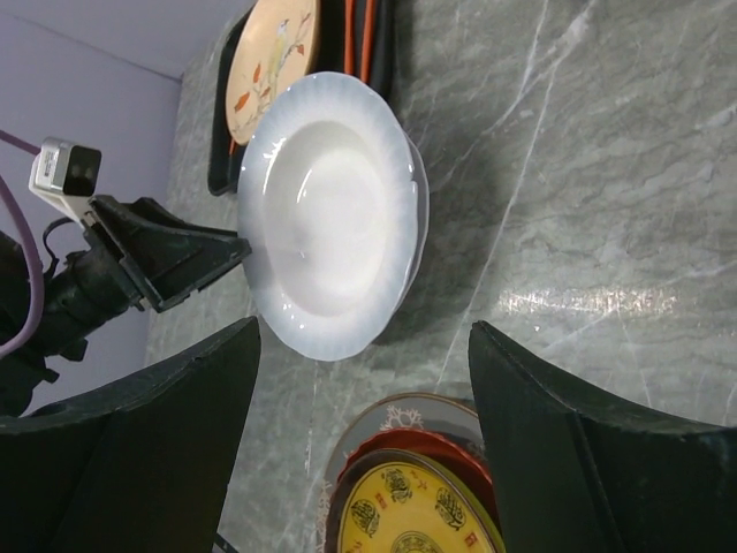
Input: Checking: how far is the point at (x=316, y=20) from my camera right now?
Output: Roughly 17.4 inches from the viewpoint.
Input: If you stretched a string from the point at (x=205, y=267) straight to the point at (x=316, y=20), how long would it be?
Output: 10.6 inches
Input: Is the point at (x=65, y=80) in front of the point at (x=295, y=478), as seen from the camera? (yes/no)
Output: no
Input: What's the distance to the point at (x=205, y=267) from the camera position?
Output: Somewhere near 14.2 inches.
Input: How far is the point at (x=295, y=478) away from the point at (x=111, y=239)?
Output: That's roughly 10.2 inches.
